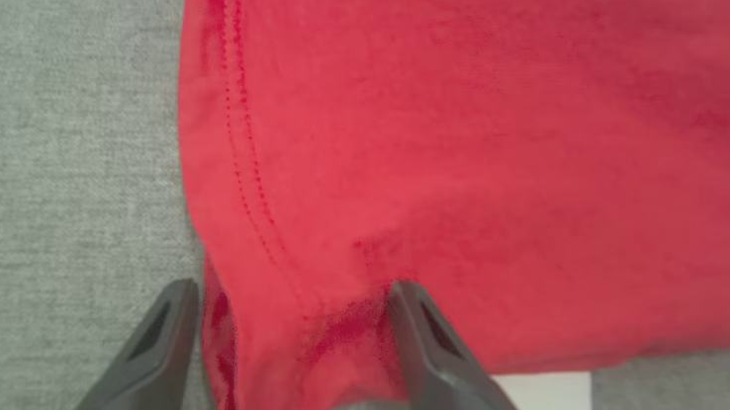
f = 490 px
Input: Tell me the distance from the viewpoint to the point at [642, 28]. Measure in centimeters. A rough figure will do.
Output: 17 centimeters from the camera.
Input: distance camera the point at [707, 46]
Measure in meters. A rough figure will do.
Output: About 0.17 meters.
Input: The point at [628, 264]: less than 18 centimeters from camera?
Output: yes
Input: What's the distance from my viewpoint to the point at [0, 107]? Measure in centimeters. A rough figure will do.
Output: Approximately 11 centimeters.
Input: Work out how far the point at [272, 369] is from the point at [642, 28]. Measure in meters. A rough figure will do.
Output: It comes to 0.15 meters.
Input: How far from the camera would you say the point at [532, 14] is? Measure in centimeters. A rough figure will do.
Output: Approximately 16 centimeters.
